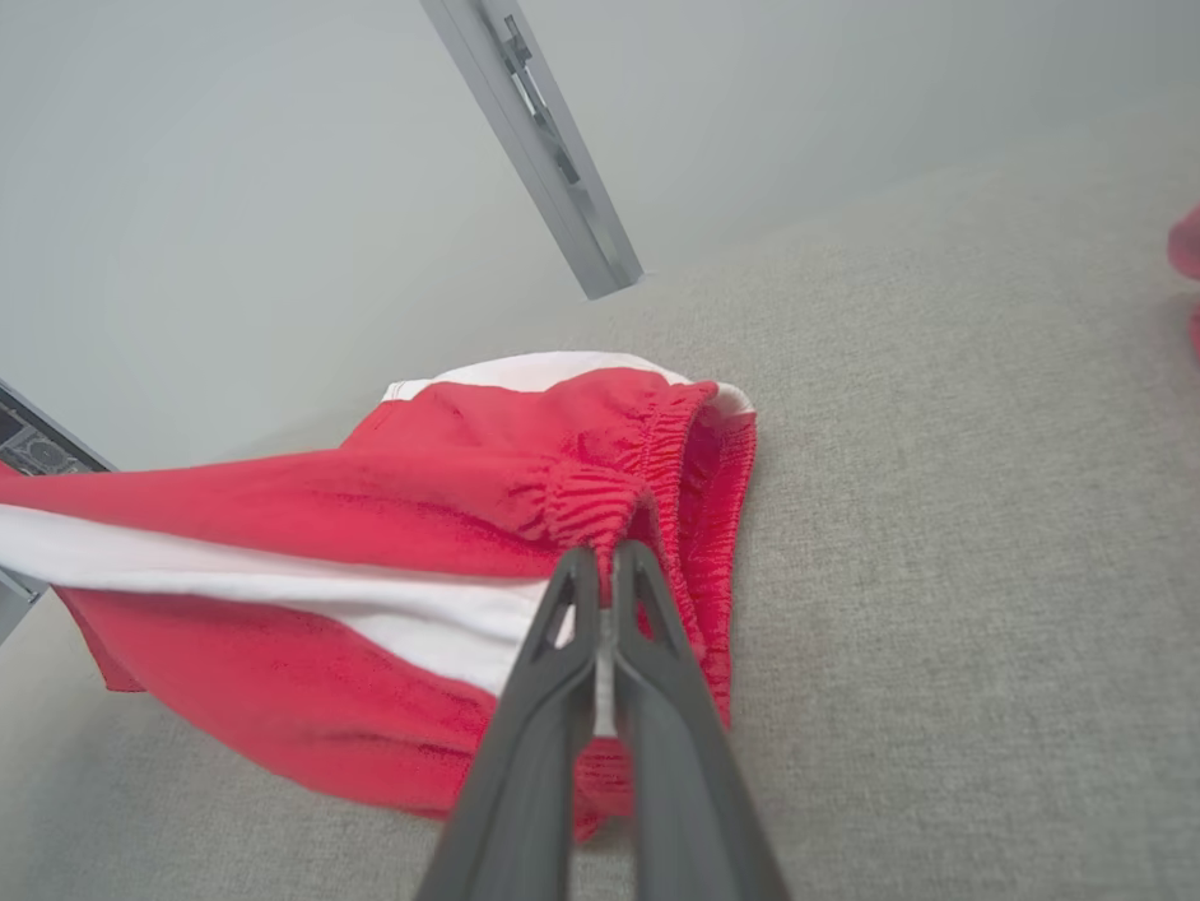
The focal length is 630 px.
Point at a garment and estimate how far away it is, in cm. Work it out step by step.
Pixel: (300, 590)
Endpoints: (331, 450), (393, 806)
Apparent size = sqrt((393 - 331)^2 + (806 - 450)^2) = 361 px
Actual size: about 9.6 cm
Depth = focal length * actual size / apparent size = 630 * 9.6 / 361 = 16.8 cm
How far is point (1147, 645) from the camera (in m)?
0.133
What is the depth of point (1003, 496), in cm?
17.2
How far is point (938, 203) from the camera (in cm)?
29.8
